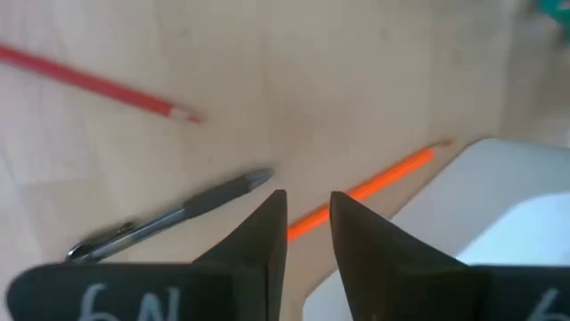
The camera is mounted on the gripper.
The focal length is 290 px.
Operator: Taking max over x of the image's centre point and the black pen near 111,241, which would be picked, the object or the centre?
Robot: the centre
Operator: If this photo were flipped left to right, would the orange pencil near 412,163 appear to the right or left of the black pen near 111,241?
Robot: left
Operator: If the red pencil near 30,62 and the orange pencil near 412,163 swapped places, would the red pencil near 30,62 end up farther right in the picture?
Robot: yes
